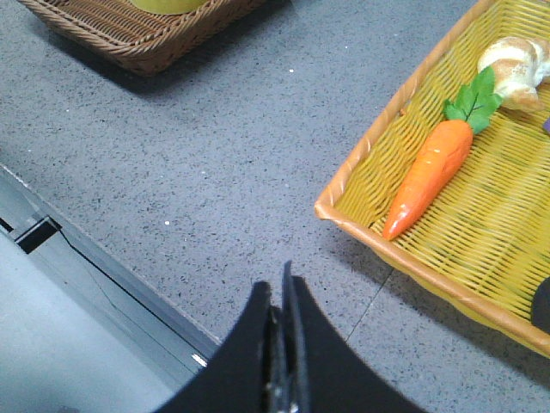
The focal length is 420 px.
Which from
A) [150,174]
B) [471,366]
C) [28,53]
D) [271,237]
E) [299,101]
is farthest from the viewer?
[28,53]

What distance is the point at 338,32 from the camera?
545mm

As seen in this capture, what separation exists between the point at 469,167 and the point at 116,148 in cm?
33.9

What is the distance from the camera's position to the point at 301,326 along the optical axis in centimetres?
8.7

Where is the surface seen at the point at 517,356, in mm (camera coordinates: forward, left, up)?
(309, -178, -116)

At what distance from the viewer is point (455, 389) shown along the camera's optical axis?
0.295 m

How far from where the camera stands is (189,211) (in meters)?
0.375

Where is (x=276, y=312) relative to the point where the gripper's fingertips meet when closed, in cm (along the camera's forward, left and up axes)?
(-1.6, 0.2, 0.4)

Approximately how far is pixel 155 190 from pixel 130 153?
5.4 cm

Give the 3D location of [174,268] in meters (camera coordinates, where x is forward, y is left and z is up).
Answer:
(0.340, 0.079, -0.058)

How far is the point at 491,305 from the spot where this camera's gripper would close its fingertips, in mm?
197

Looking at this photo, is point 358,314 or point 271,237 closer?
point 358,314

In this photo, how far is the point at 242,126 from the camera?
1.438ft

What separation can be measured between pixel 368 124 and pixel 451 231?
0.145 m

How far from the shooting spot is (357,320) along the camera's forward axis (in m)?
0.321

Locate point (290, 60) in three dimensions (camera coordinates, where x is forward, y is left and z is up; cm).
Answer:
(50.6, -2.2, 16.2)

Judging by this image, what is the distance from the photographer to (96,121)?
435 mm

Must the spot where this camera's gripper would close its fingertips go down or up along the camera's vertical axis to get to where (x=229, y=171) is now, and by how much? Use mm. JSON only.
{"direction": "up", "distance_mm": 56}

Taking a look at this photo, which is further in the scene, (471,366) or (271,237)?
(271,237)

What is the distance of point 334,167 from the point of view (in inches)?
16.13

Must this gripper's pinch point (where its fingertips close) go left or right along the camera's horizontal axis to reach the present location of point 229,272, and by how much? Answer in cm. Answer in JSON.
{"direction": "left", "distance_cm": 3.8}

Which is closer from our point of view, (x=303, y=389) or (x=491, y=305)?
(x=303, y=389)

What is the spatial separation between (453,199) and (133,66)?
33.9 cm

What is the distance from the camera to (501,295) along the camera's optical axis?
0.331 metres

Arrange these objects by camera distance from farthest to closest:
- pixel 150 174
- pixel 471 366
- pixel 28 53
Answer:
pixel 28 53
pixel 150 174
pixel 471 366

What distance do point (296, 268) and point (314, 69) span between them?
261 millimetres

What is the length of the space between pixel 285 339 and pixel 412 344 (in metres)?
0.249
